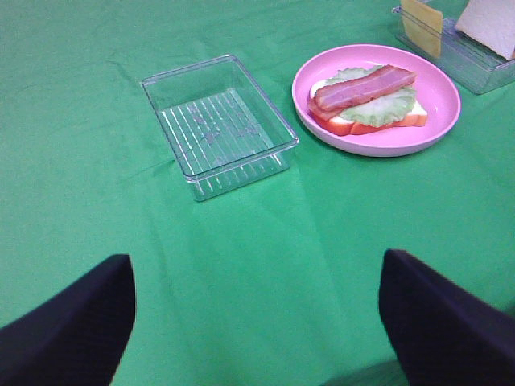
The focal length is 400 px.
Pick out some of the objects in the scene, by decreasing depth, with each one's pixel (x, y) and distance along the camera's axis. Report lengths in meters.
- white sponge: [491, 23], 0.603 m
- clear plastic container: [471, 63], 0.547 m
- pink plate: [437, 92], 0.537 m
- clear plastic container: [224, 133], 0.514 m
- bacon slice: [328, 101], 0.500 m
- green lettuce leaf: [392, 108], 0.499 m
- bread slice: [337, 125], 0.493 m

